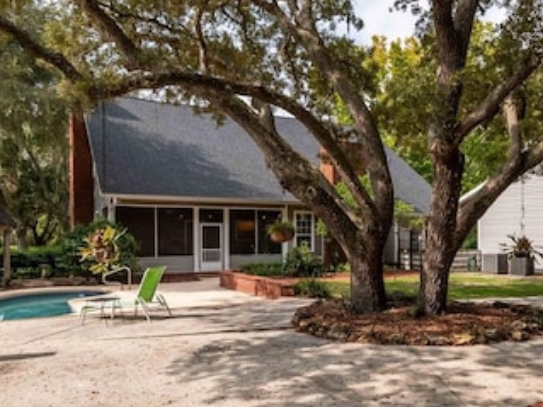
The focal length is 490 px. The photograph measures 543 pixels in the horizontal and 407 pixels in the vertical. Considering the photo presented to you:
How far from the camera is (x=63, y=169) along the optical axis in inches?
919

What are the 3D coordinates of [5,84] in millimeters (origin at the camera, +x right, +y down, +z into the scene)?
(-8922, -3962, 17248)

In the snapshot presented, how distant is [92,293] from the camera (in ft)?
47.8

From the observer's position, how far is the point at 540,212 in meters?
17.9

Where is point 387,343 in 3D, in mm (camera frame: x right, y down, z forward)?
(1622, 1954, 6606)

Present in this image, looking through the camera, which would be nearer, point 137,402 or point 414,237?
point 137,402

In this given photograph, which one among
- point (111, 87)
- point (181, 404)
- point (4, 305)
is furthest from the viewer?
point (4, 305)

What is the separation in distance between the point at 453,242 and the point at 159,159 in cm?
1448

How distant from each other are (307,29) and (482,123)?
11.5 feet

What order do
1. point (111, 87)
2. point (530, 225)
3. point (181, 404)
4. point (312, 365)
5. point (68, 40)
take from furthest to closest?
point (530, 225) → point (68, 40) → point (111, 87) → point (312, 365) → point (181, 404)

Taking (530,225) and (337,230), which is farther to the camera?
(530,225)

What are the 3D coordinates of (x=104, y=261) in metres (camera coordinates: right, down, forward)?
(-4.85, 1.74, 14.47)

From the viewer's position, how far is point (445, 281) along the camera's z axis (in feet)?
25.9

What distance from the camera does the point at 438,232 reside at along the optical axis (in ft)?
25.9

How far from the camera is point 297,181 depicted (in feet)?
27.7

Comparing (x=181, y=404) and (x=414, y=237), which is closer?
(x=181, y=404)

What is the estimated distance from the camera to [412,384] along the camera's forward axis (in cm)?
482

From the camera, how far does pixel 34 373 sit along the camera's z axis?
18.6 feet

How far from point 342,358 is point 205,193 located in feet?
45.0

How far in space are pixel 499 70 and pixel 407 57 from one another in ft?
45.3

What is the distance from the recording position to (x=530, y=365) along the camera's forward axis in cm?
538

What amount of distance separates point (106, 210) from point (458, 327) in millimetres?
14507

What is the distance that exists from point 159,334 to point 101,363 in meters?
1.80
